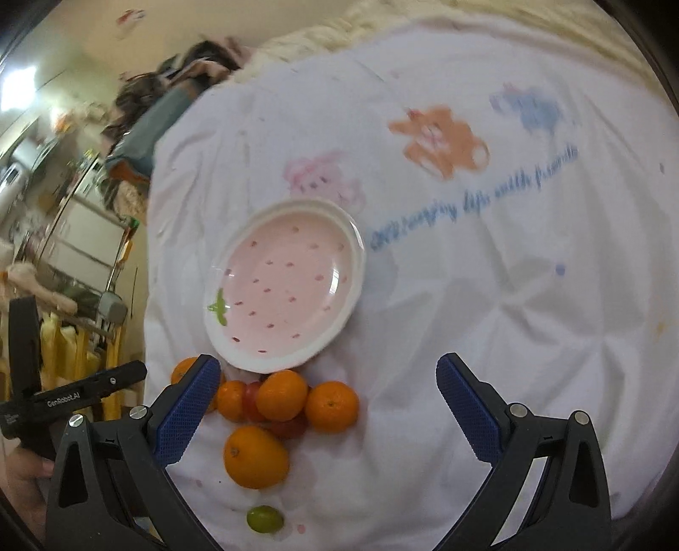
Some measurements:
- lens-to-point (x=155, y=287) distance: 34.0 cm.
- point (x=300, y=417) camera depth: 20.1 cm.
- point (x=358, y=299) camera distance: 21.4 cm.
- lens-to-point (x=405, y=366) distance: 18.5 cm.
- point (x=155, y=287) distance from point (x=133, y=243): 219.8 cm.
